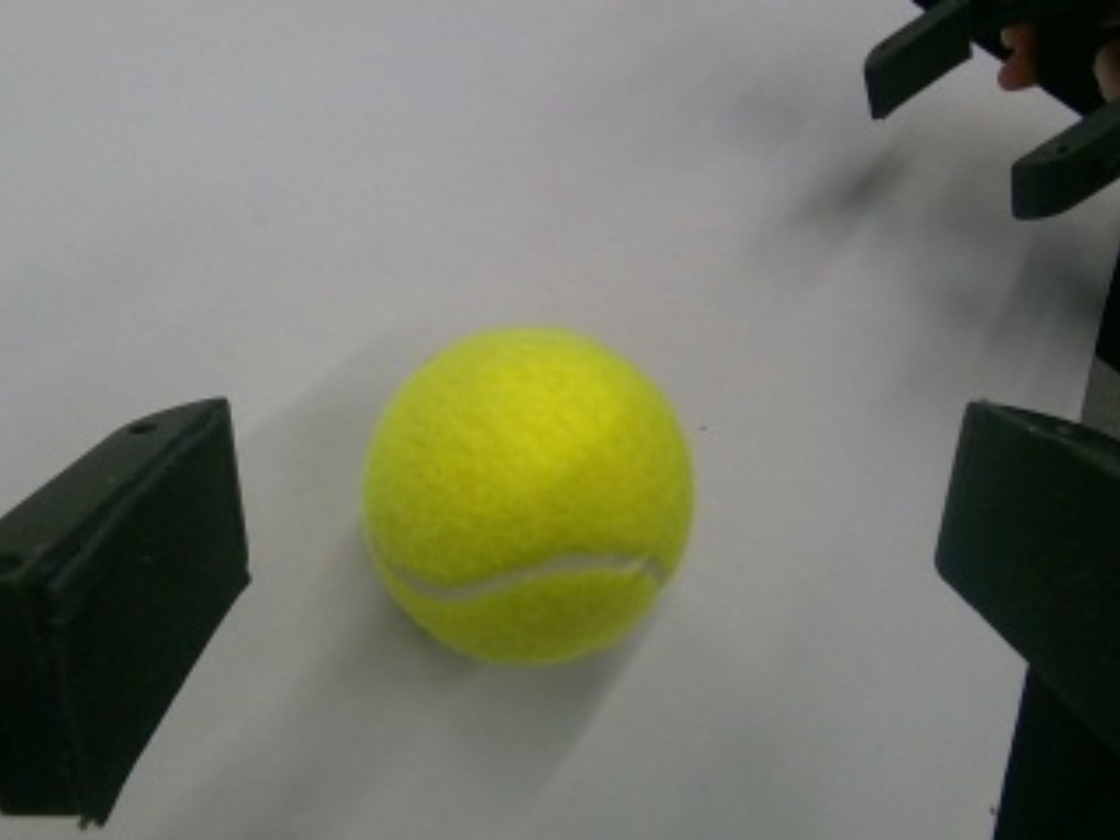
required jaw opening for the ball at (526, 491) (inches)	2.3
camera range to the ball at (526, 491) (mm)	122
